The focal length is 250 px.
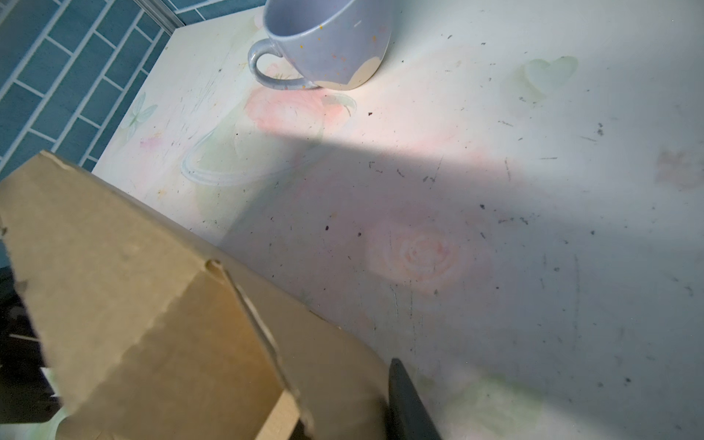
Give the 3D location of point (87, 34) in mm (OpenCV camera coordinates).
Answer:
(-524, -344, 526)

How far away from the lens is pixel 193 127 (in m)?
0.400

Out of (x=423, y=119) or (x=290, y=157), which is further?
(x=290, y=157)

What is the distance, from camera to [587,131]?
16.6cm

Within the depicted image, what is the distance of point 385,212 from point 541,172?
112mm

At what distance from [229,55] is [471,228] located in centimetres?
46.6

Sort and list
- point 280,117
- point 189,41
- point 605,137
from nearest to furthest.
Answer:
point 605,137, point 280,117, point 189,41

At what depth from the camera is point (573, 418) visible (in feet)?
0.398

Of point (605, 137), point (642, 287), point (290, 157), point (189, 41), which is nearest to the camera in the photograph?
point (642, 287)

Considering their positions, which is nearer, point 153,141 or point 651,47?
point 651,47

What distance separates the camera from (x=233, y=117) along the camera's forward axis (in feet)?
1.177

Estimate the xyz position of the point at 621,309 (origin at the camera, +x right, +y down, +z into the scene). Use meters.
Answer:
(0.146, 0.045, 0.128)

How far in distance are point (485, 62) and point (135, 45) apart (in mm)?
741

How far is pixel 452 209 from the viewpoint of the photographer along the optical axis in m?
0.185

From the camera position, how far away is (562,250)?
149 mm

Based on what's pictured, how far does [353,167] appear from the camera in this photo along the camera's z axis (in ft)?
0.779

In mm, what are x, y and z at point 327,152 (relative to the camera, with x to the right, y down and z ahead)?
(-24, -64, 259)

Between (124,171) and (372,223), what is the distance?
0.488 m

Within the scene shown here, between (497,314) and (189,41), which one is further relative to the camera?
(189,41)

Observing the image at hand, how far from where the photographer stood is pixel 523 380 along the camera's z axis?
5.30 inches

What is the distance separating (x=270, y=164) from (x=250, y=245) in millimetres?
91

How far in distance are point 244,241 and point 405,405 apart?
0.775 ft

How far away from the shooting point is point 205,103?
410 millimetres
